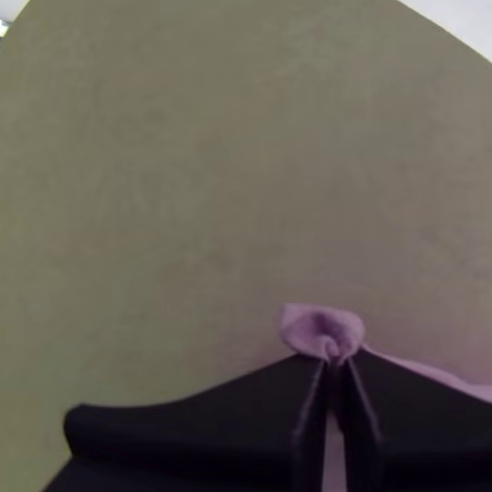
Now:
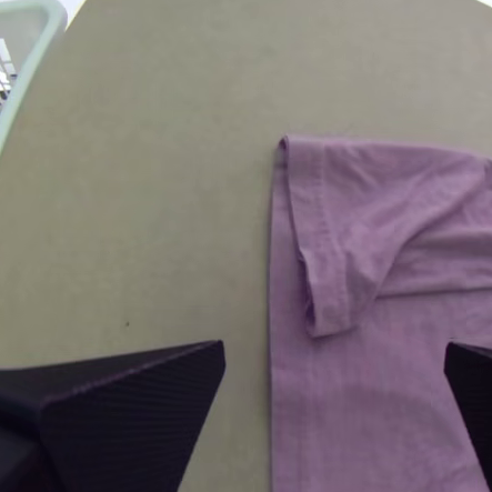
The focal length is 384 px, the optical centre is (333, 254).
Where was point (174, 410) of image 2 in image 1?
on the gripper
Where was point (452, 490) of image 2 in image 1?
out of view
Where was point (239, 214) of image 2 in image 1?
hidden
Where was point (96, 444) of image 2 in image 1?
on the gripper
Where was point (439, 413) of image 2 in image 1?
out of view
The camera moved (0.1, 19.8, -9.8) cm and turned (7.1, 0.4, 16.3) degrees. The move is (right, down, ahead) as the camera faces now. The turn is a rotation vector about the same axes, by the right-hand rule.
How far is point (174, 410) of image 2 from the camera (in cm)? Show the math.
Match in image 1: it moves with the camera, so can't triangulate
Depth by eye ≈ 7.7 cm
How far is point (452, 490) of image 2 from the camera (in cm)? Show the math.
Match in image 1: out of view, so can't triangulate
Depth by eye ≈ 23.2 cm
